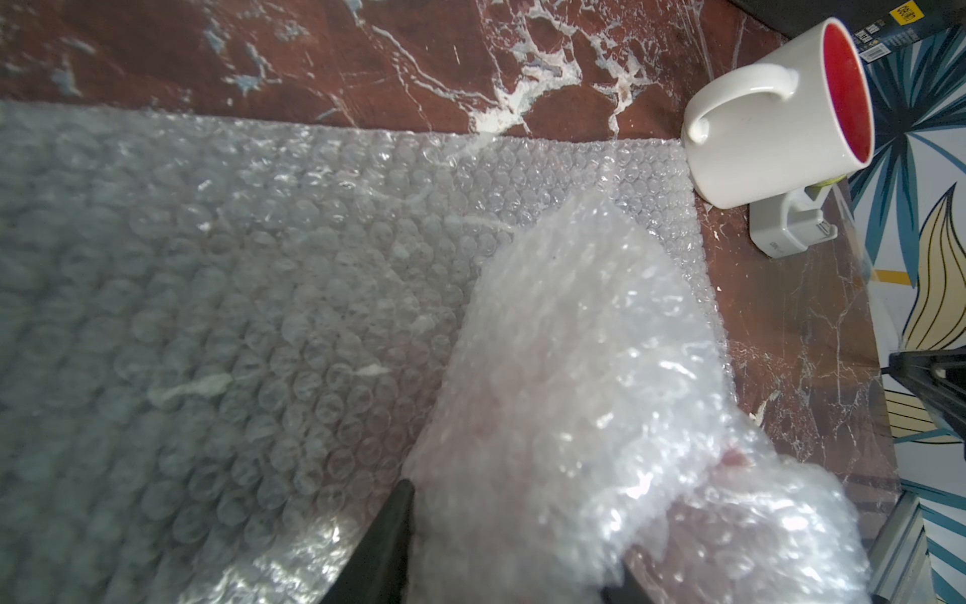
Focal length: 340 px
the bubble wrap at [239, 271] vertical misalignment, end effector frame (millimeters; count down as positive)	-45
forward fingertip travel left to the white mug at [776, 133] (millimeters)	162
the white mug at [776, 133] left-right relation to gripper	right
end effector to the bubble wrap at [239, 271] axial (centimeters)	4.3
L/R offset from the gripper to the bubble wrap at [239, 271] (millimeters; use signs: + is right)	-81
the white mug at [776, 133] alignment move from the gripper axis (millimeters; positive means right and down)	(179, -81)
